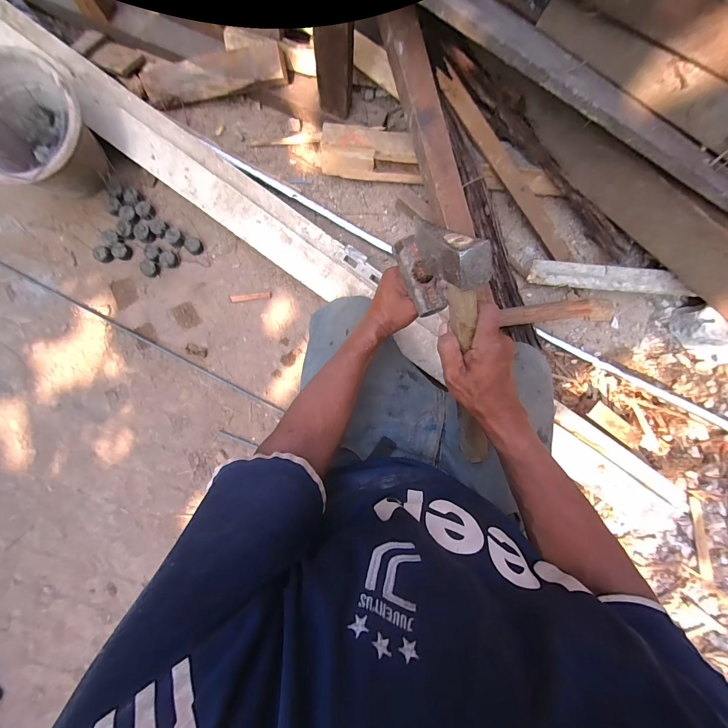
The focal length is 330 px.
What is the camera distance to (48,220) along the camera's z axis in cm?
73.7

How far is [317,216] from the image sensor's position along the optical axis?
76.9 cm

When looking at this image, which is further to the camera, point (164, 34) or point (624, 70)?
point (164, 34)

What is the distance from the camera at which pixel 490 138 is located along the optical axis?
0.69 m

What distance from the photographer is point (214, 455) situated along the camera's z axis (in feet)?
2.45

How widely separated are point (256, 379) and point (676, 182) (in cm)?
90.2

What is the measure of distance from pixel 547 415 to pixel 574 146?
563mm

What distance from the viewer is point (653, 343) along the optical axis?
0.81 m

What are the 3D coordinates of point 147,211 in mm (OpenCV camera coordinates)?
(-488, -342, 733)

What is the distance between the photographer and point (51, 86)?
2.117 feet

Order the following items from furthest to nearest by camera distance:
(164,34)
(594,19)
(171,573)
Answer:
1. (164,34)
2. (594,19)
3. (171,573)

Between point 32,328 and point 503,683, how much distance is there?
1.02 meters

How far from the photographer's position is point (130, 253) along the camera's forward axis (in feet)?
2.45

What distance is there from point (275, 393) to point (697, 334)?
3.175 feet

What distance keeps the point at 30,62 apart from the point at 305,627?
1026 mm

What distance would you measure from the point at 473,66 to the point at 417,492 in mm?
835

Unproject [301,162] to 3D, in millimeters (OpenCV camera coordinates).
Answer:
(-148, -483, 780)

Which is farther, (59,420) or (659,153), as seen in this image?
(59,420)

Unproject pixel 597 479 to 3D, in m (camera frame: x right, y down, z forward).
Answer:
(0.504, 0.251, 0.706)

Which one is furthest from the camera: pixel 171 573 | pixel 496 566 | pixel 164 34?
pixel 164 34

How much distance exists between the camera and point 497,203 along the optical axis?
0.80 meters

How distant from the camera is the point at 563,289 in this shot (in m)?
0.80

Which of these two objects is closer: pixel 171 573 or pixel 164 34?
pixel 171 573
